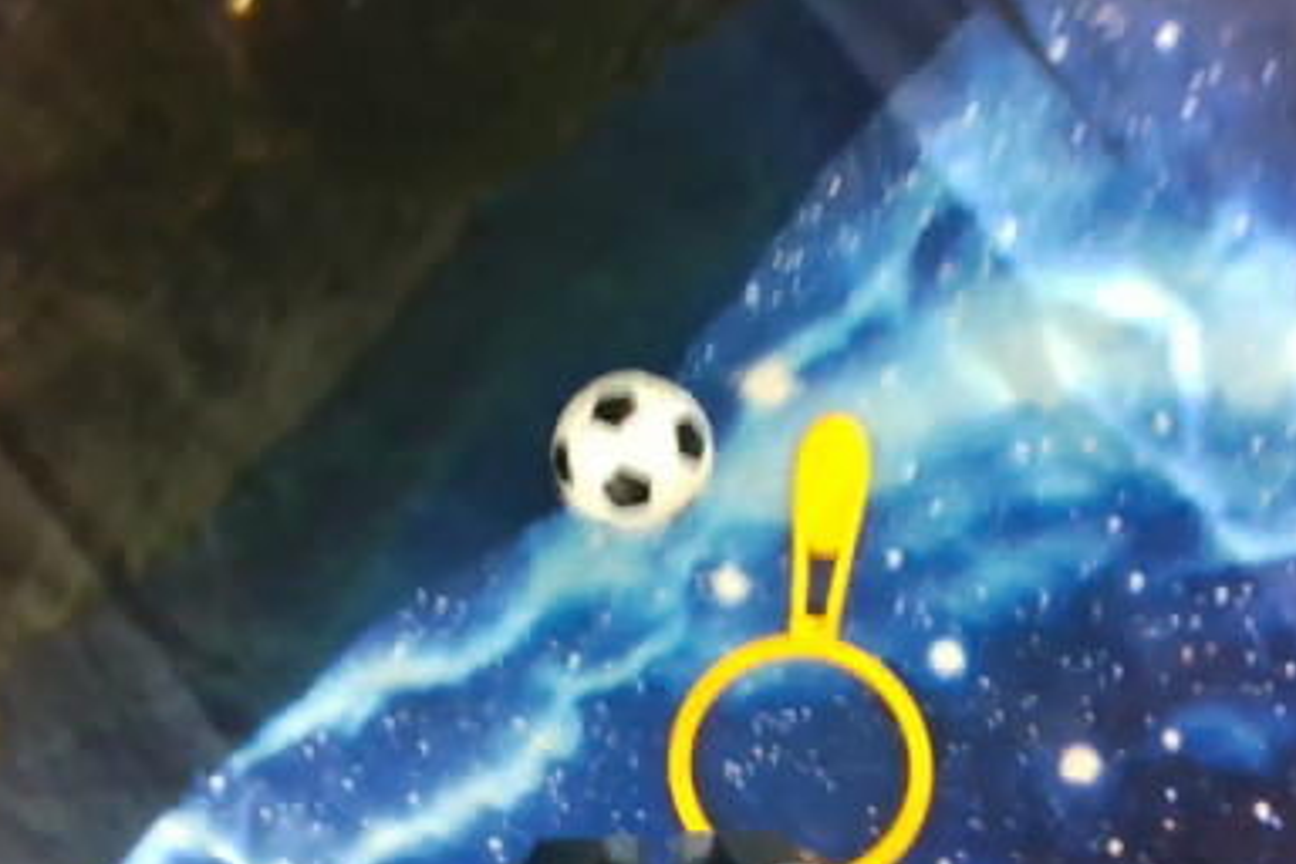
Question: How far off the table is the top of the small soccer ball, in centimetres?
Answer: 3.1 cm

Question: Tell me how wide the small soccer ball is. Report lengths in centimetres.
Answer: 3.4 cm

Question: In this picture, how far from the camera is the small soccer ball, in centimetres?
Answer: 32.4 cm

